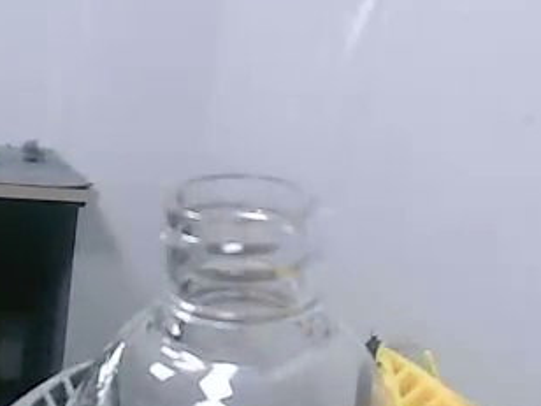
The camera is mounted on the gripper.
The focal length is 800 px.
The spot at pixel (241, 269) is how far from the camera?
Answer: Roughly 4.1 in
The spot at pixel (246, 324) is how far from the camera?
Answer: Roughly 4.1 in
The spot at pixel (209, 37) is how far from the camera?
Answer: Roughly 65.2 in
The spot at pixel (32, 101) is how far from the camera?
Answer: Roughly 65.5 in
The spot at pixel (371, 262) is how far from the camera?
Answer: Roughly 45.9 in
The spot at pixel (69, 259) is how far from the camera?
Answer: Roughly 61.6 in
